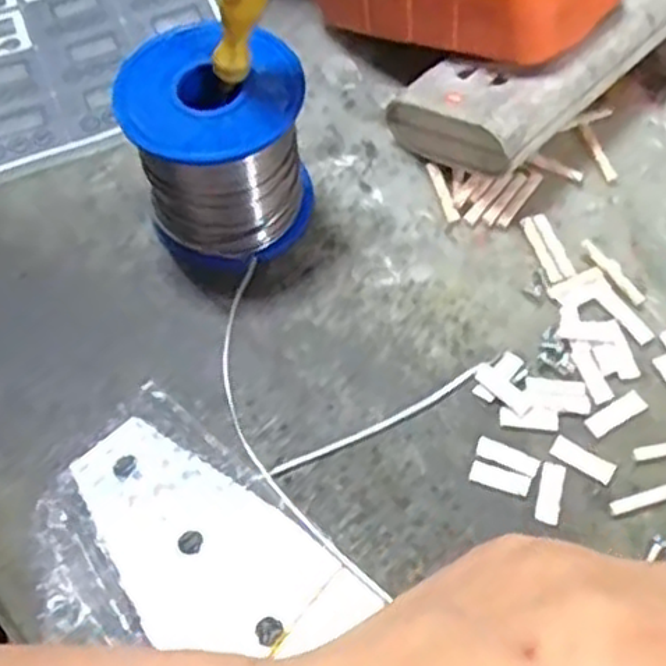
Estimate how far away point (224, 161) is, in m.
0.292
